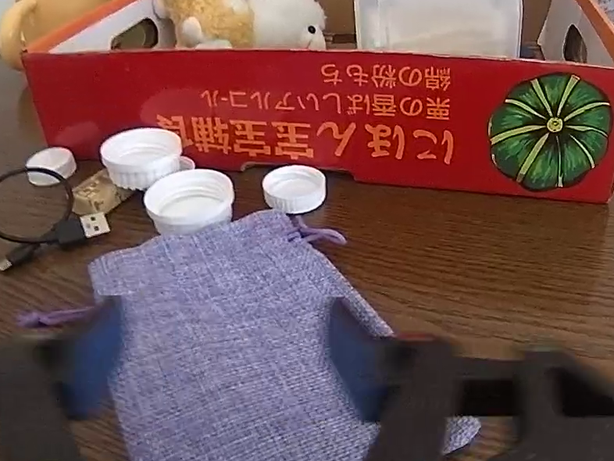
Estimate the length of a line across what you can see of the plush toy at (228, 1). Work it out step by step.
Actual size ≈ 12.7 cm
Edge pixels: (154, 1), (316, 2)
Apparent size = √((316 − 154)² + (2 − 1)²) = 162 px
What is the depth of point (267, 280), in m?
0.225
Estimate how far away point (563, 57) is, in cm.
33.8
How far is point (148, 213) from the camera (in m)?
0.291
